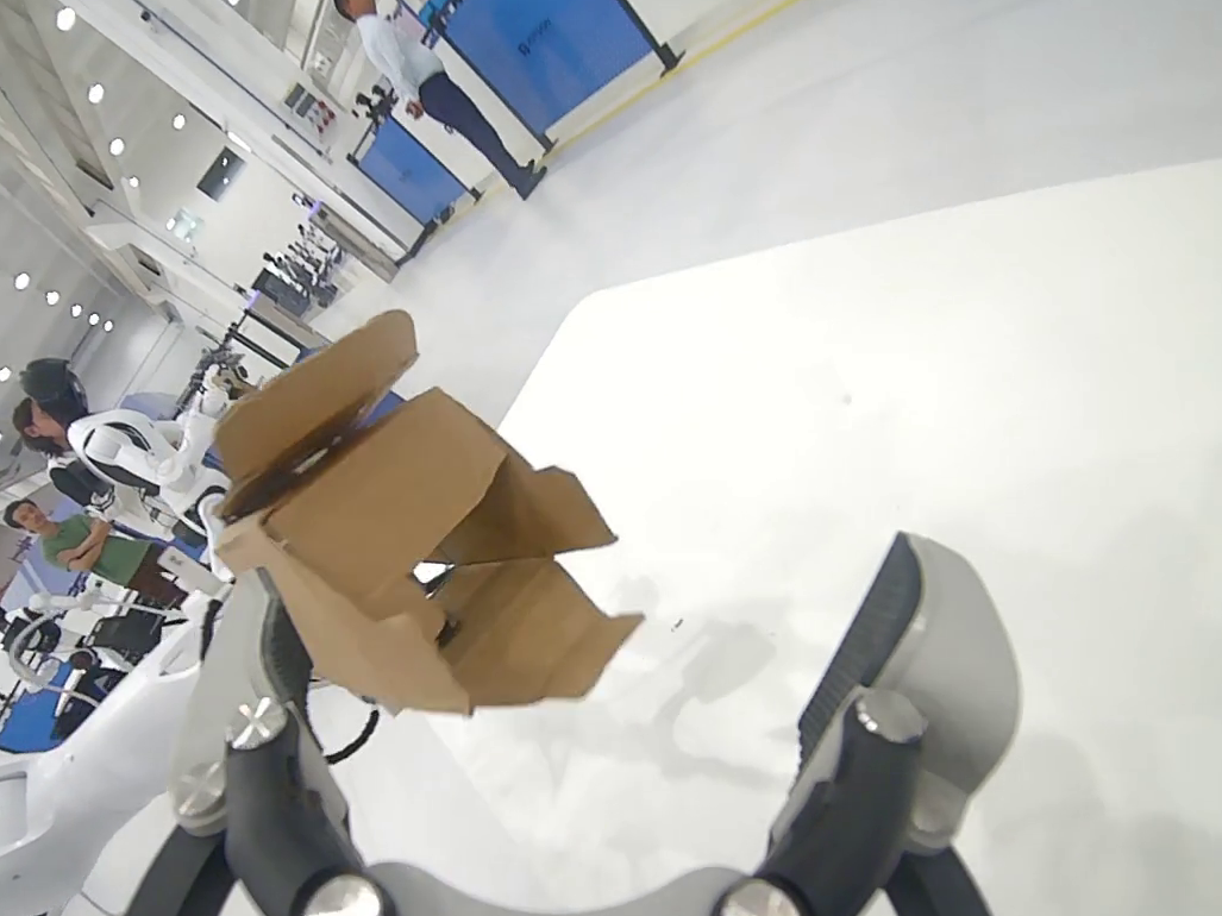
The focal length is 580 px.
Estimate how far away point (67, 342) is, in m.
5.516
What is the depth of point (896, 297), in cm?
43.4
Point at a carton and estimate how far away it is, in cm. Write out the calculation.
Location: (340, 503)
Endpoints: (279, 377), (550, 697)
Apparent size = √((550 − 279)² + (697 − 377)²) = 419 px
Real size ≈ 13.4 cm
Depth = focal length × real size ÷ apparent size = 580 × 13.4 ÷ 419 = 18.5 cm
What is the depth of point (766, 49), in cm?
247.1
